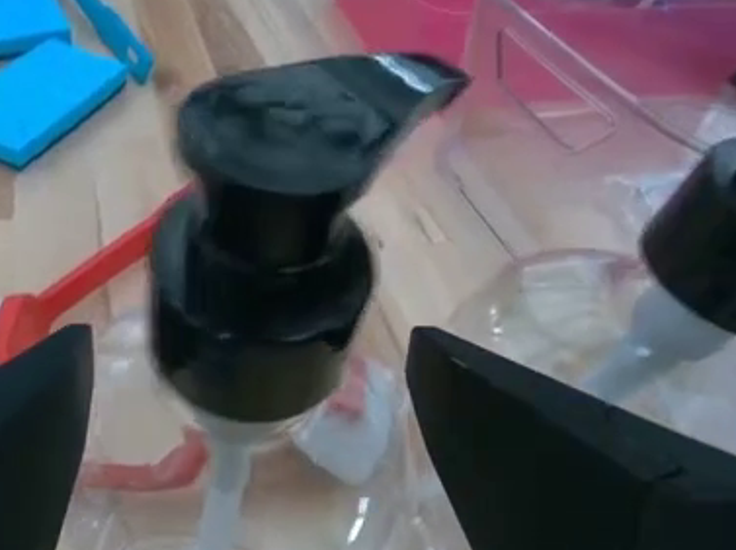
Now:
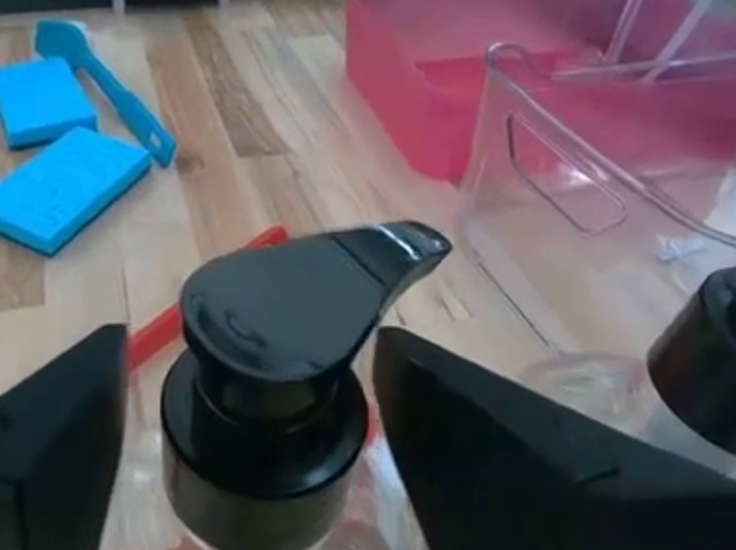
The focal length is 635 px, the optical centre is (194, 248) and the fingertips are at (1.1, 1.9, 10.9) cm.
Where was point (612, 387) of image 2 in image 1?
[597, 278]
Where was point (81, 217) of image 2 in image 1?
[52, 131]
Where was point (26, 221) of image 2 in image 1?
out of view
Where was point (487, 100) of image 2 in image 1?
[476, 15]
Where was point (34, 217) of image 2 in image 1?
[3, 129]
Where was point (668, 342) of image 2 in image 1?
[666, 219]
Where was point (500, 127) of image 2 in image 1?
[490, 42]
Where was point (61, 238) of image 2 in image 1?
[31, 152]
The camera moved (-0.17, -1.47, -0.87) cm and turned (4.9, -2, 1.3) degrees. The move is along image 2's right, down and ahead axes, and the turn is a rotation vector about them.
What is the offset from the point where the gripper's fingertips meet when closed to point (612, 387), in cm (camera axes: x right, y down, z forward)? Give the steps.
In image 1: (597, 278)
Lens distortion: small
Without the rotation = (597, 278) rotated by (-4.9, 2, -1.3) degrees = (633, 324)
Parallax in y = 324 - 387 = -63 px
Pixels from centre = 324 - 248 = 76 px
Depth = (focal length * move down - pixels from centre * move ahead) / parallax = (635 * (-1.47) - 76 * (-0.87)) / (-63) = (-933.45 - (-66.12)) / (-63) = -867.33 / (-63) = 13.8 cm
Right of the camera = (x - centre x) * depth / focal length = (612 - 194) * 13.8 / 635 = 9.1 cm
Down from the camera = (y - centre y) * depth / focal length = (387 - 248) * 13.8 / 635 = 3.0 cm
Offset = (right, down, depth) - fingertips = (9.1, 3.0, 13.8) - (1.1, 1.9, 10.9) = (8.0, 1.1, 2.9) cm
Between the fingers? no
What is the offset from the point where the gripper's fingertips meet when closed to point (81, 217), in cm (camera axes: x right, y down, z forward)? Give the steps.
In image 1: (52, 131)
Lens distortion: small
Without the rotation = (52, 131) rotated by (-4.9, 2, -1.3) degrees = (75, 190)
Parallax in y = 190 - 217 = -27 px
Pixels from centre = 190 - 248 = -58 px
Depth = (focal length * move down - pixels from centre * move ahead) / parallax = (635 * (-1.47) - (-58) * (-0.87)) / (-27) = (-933.45 - 50.46) / (-27) = -983.91 / (-27) = 36.4 cm
Right of the camera = (x - centre x) * depth / focal length = (81 - 194) * 36.4 / 635 = -6.5 cm
Down from the camera = (y - centre y) * depth / focal length = (217 - 248) * 36.4 / 635 = -1.8 cm
Offset = (right, down, depth) - fingertips = (-6.5, -1.8, 36.4) - (1.1, 1.9, 10.9) = (-7.6, -3.7, 25.5) cm
Between the fingers? no
